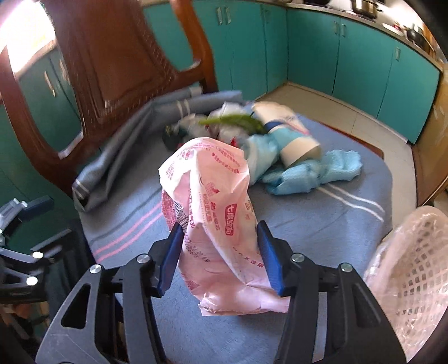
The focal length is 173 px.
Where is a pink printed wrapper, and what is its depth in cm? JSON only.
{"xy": [215, 212], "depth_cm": 9.5}
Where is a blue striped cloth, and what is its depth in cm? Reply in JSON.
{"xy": [321, 238], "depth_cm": 15.1}
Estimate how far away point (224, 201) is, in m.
0.100
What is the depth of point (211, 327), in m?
0.115
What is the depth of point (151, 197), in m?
0.225
